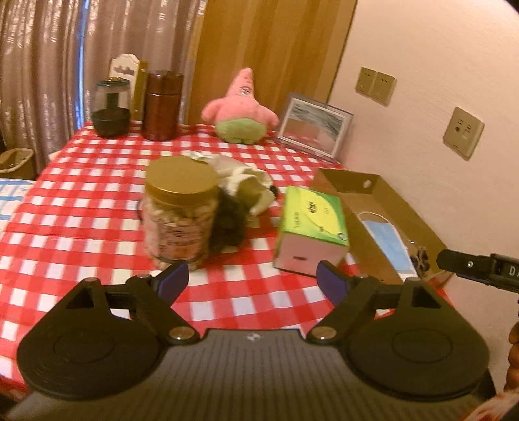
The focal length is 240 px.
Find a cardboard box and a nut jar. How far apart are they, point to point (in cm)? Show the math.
Cardboard box: pixel (312, 228), depth ≈ 31.8 cm
Nut jar: pixel (181, 187), depth ≈ 25.6 cm
Gap in the image plane ≈ 16.6 cm
Depth gap = 31.8 - 25.6 = 6.2 cm
Total distance = sqrt(gap in the image plane^2 + depth gap^2) = sqrt(16.6^2 + 6.2^2) = 17.7 cm
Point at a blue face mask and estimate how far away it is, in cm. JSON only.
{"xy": [384, 234], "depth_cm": 43.9}
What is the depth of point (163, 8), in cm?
102.7
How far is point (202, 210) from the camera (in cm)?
27.8
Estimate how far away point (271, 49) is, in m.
0.662
